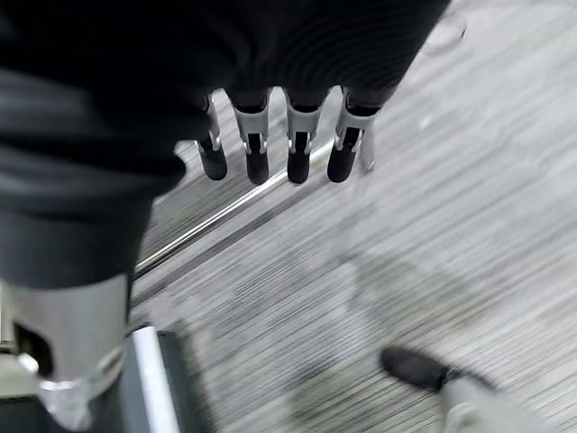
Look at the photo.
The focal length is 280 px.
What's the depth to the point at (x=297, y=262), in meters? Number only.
0.646
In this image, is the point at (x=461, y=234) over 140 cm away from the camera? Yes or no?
no
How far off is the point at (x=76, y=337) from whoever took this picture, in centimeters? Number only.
11.4
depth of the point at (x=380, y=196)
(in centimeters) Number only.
64.2
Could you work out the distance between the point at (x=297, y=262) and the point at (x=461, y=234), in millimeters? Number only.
330
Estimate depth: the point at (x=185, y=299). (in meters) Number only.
0.710
